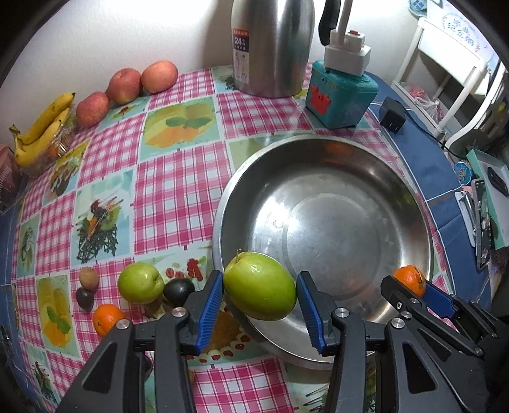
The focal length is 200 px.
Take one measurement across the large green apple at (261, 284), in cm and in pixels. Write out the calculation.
Real size ≈ 3.6 cm
Edge pixels: (241, 311), (279, 262)
Apparent size = √((279 - 241)² + (311 - 262)²) = 62 px
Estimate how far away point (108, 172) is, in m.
0.208
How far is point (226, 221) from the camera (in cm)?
15.9
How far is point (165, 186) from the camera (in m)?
0.202
